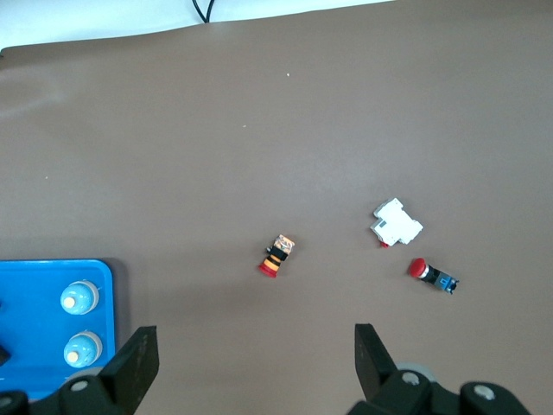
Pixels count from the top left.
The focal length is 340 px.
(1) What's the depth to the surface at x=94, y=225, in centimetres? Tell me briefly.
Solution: Seen from the camera, the surface at x=94, y=225 lies at a depth of 65.4 cm.
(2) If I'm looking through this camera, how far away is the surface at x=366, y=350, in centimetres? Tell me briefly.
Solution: Along the camera's viewing axis, the surface at x=366, y=350 is 12.7 cm out.
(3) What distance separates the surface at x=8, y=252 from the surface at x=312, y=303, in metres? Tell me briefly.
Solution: The Euclidean distance from the surface at x=8, y=252 to the surface at x=312, y=303 measures 0.613 m.
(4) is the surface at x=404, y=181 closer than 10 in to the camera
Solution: No.
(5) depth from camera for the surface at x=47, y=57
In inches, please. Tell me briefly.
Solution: From where the picture was taken, the surface at x=47, y=57 is about 25.8 in away.
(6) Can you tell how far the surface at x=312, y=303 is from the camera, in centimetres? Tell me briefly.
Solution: The range from the camera to the surface at x=312, y=303 is 63.7 cm.
